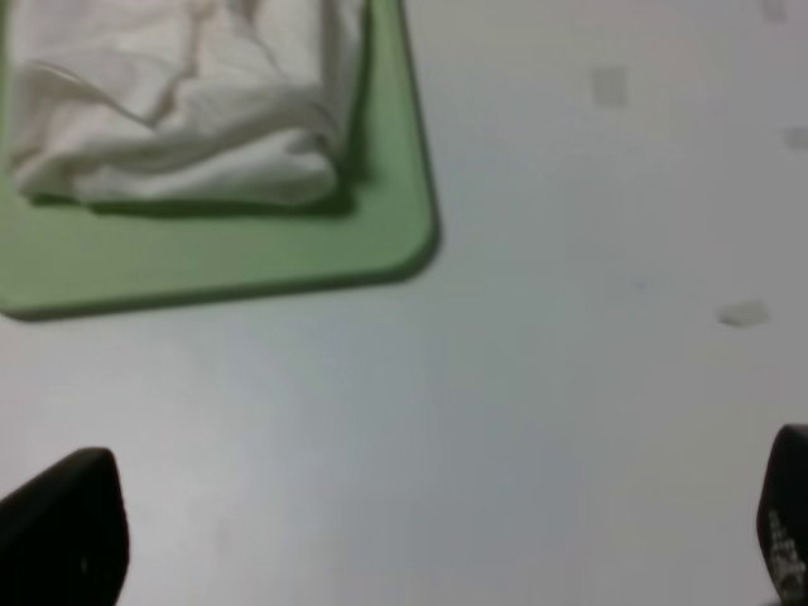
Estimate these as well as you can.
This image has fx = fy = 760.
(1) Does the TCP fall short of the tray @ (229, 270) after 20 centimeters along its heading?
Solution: yes
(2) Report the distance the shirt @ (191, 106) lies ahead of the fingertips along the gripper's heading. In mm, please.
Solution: 302
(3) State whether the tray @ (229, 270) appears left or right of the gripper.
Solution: left
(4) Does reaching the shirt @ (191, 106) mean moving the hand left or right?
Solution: left
